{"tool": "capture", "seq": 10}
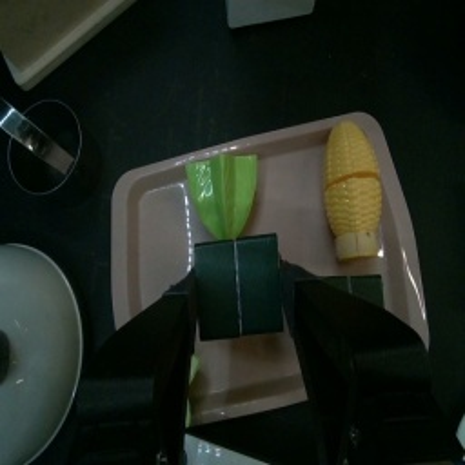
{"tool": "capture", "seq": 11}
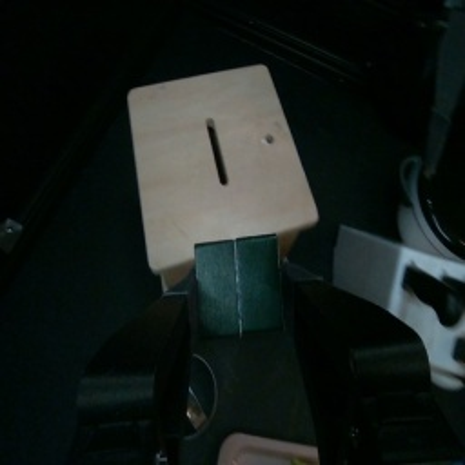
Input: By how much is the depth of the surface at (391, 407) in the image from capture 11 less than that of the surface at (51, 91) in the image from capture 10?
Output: 19.5 centimetres.
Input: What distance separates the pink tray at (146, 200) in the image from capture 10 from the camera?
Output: 24.6 centimetres.
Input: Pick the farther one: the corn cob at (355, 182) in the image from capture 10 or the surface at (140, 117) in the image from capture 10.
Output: The surface at (140, 117) in the image from capture 10.
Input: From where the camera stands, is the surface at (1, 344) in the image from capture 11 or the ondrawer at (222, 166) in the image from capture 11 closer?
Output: The ondrawer at (222, 166) in the image from capture 11.
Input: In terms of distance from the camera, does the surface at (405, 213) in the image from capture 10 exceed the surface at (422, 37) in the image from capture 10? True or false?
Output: False.
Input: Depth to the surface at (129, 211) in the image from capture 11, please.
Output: 35.7 centimetres.
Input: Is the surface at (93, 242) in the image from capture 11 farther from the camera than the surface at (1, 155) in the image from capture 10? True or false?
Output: True.
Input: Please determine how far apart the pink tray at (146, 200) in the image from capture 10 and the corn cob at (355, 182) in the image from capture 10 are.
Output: 16.9 centimetres.
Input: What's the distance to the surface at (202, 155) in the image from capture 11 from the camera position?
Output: 24.0 centimetres.
